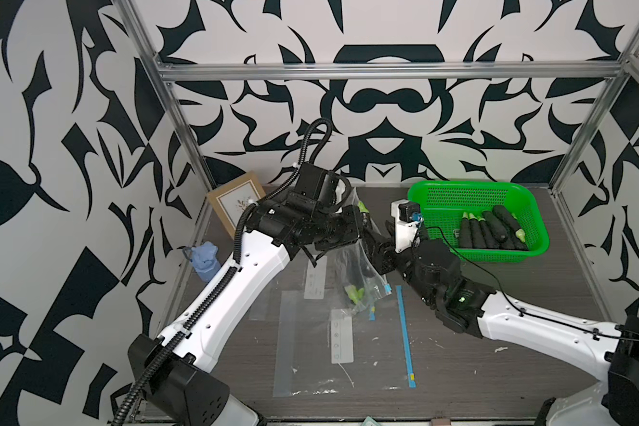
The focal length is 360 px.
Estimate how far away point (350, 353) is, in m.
0.880
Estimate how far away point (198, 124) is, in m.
1.080
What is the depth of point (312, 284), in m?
1.001
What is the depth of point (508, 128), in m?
1.108
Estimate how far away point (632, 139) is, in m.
0.923
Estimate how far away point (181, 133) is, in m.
1.073
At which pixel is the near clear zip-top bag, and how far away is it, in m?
(326, 341), 0.897 m
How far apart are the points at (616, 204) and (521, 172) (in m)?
0.316
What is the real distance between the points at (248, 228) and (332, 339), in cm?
48.3
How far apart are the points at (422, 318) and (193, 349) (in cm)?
62.6
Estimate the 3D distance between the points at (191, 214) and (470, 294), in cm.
92.4
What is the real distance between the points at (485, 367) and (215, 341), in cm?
65.7
